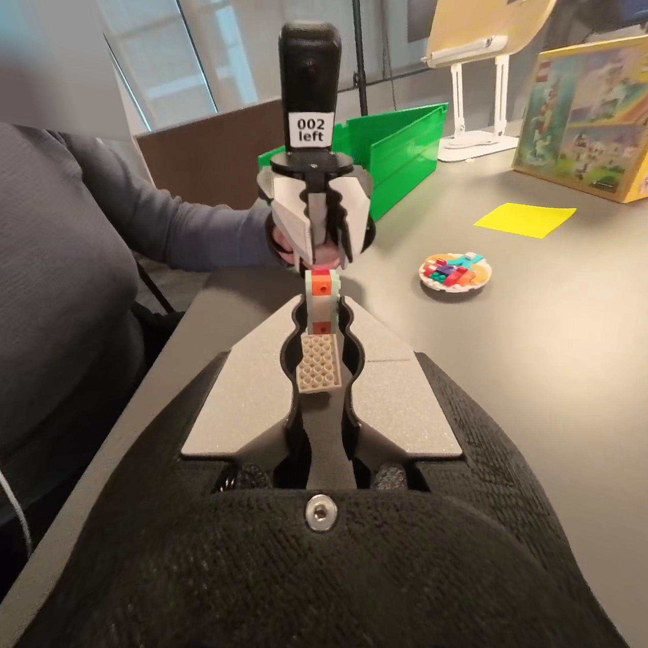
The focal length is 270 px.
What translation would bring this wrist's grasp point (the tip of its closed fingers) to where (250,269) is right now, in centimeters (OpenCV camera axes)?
(-10.2, -6.2, 22.4)

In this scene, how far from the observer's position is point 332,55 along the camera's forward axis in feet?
0.642

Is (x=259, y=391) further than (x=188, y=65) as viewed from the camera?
No

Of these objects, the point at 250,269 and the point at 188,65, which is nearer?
the point at 250,269

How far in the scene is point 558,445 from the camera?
0.147 meters

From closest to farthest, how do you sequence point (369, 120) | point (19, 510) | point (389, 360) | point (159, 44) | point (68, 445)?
1. point (389, 360)
2. point (19, 510)
3. point (68, 445)
4. point (369, 120)
5. point (159, 44)

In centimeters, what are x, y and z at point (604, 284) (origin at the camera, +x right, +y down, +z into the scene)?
(23.3, -3.3, 22.6)

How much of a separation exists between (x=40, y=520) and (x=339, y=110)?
3112mm

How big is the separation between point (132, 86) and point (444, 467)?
372.5 cm

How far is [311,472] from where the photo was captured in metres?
0.162

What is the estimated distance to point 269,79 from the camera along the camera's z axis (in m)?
2.411

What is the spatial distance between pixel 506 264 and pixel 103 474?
1.255 ft

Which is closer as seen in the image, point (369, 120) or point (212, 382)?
point (212, 382)

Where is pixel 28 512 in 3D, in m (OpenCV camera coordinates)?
(-0.296, 0.188, 0.272)

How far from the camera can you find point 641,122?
277 millimetres

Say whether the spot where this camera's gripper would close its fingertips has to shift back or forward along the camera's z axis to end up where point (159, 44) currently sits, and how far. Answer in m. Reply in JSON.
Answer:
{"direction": "forward", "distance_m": 2.147}

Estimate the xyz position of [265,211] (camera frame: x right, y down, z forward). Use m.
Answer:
(-0.072, -0.139, 0.336)

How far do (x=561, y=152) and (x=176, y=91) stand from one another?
3318 millimetres

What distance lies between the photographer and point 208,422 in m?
0.071

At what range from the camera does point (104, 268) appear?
27.9cm

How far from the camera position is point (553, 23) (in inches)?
45.88

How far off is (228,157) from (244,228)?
9.369ft

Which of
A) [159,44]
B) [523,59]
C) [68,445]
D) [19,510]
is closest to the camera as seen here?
[19,510]

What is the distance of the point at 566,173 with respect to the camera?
366 mm

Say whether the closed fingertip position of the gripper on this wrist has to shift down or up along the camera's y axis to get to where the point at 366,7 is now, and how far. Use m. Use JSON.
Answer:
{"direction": "up", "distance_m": 2.418}

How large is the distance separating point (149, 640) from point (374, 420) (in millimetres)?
54

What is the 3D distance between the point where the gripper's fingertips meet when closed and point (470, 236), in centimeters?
26.3
